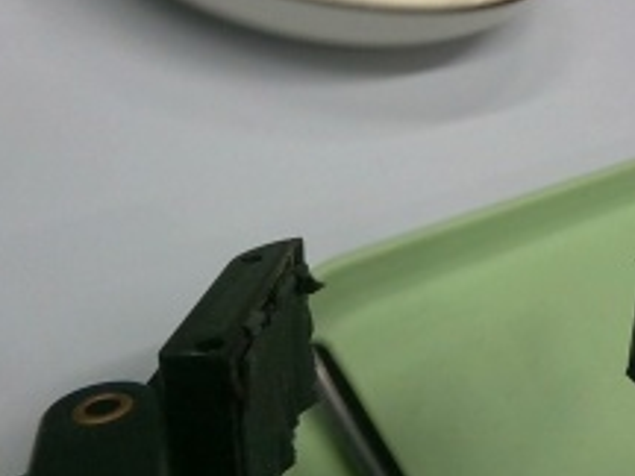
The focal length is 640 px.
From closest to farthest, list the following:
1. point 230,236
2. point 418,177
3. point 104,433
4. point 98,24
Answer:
point 104,433, point 230,236, point 418,177, point 98,24

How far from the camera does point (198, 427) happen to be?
73 millimetres

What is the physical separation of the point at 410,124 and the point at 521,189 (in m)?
0.040

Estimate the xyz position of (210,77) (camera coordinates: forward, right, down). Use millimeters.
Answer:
(199, -31, -47)

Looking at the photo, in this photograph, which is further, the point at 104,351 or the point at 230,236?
the point at 230,236

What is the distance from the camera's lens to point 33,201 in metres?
0.162

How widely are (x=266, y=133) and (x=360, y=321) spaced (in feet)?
0.226

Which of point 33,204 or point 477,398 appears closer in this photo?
point 477,398

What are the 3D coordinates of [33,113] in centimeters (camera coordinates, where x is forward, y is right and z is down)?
(18.1, -7.3, -3.2)

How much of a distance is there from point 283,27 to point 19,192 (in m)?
0.082

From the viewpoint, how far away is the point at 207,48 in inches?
8.18

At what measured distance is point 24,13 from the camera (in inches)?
8.18

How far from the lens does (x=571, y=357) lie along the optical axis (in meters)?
0.144

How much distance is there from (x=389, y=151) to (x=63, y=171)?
8.6cm

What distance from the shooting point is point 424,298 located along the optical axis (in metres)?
0.149

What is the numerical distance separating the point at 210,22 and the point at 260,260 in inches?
5.63

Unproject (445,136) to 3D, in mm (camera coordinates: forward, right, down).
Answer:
(196, 40, -31)

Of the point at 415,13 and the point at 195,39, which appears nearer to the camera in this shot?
the point at 415,13

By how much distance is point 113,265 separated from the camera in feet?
0.499

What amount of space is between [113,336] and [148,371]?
11 millimetres

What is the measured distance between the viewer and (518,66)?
226mm

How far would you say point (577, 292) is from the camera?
15.7 centimetres

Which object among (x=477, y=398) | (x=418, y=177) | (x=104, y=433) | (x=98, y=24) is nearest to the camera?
(x=104, y=433)
